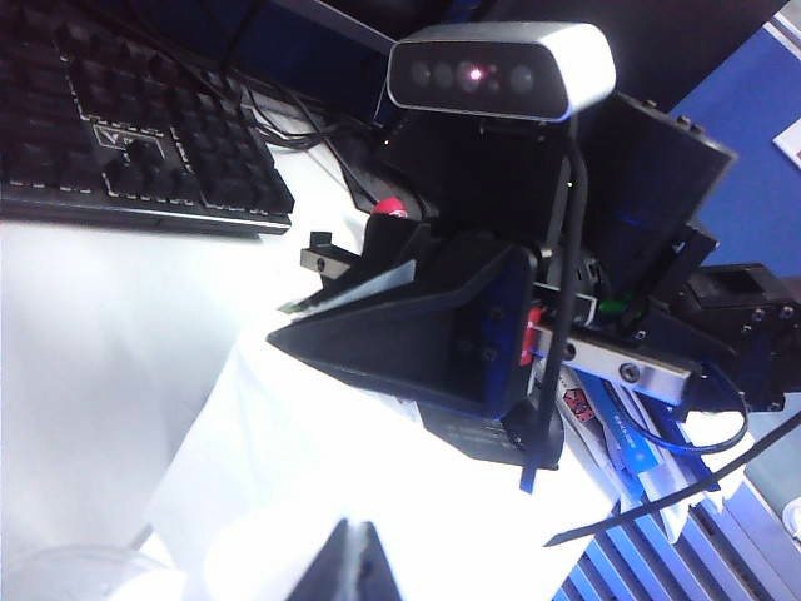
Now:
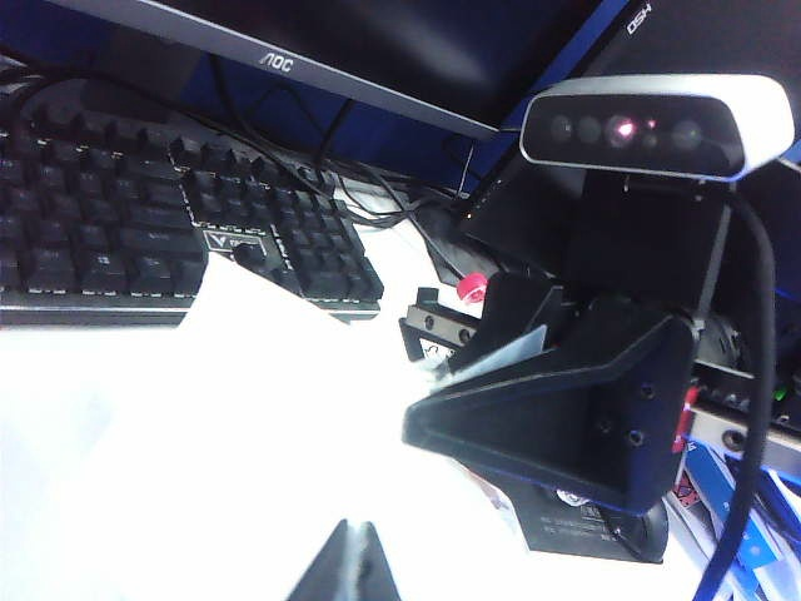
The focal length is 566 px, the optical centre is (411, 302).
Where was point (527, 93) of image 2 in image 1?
[445, 14]
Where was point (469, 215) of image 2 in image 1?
[387, 142]
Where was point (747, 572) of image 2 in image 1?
[633, 477]
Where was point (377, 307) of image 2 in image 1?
[288, 221]
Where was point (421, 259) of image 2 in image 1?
[337, 185]
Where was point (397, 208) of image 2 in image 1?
[312, 130]
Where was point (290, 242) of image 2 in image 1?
[191, 144]
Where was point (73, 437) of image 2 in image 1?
out of view
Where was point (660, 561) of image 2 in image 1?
[555, 467]
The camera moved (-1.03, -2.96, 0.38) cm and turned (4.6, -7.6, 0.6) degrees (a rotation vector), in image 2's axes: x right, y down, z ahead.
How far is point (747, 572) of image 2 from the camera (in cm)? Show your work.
In image 1: (633, 477)
Lens distortion: small
Corrected for the turn = (633, 477) rotated by (-4.6, 7.6, -0.6) degrees = (736, 539)
Disparity in y = 539 - 572 = -33 px
Pixels from centre = 539 - 302 = 237 px
Depth = (focal length * move down - pixels from centre * move ahead) / disparity = (566 * (-2.96) - 237 * 0.38) / (-33) = (-1675.36 - 90.06) / (-33) = -1765.42 / (-33) = 53.5 cm
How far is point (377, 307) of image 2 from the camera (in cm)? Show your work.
In image 1: (288, 221)
Lens distortion: small
Corrected for the turn = (288, 221) rotated by (-4.6, 7.6, -0.6) degrees = (365, 269)
Disparity in y = 269 - 307 = -38 px
Pixels from centre = 269 - 302 = -33 px
Depth = (focal length * move down - pixels from centre * move ahead) / disparity = (566 * (-2.96) - (-33) * 0.38) / (-38) = (-1675.36 - (-12.54)) / (-38) = -1662.82 / (-38) = 43.8 cm
